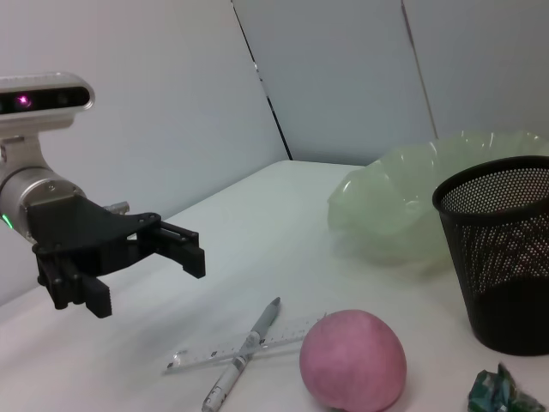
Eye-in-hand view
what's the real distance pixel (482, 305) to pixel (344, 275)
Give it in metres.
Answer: That's roughly 0.184 m.
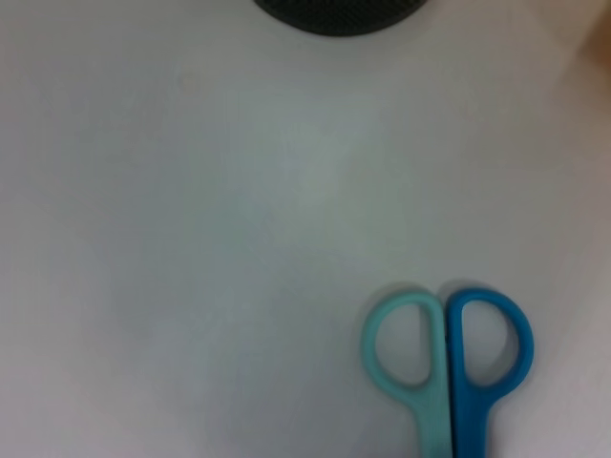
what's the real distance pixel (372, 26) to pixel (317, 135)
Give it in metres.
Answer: That's roughly 0.039 m.
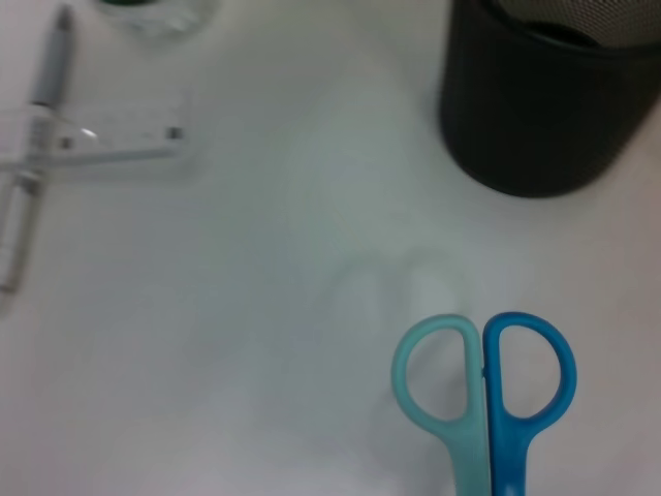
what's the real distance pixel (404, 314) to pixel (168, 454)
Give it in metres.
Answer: That's roughly 0.106 m.
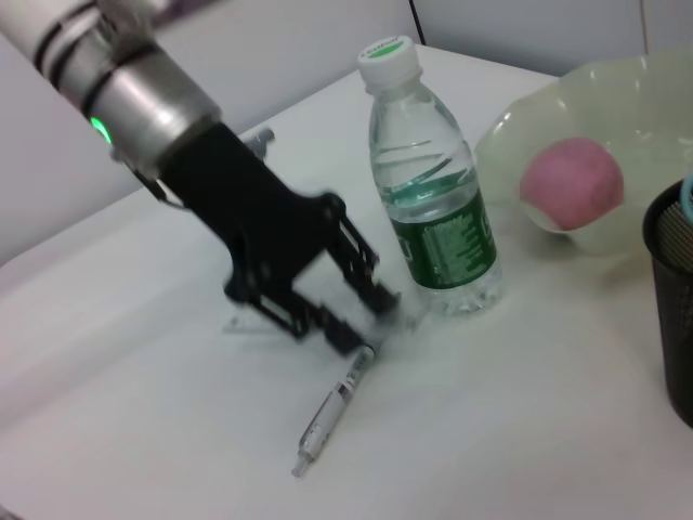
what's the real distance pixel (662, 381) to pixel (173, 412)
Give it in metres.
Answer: That's roughly 0.309 m.
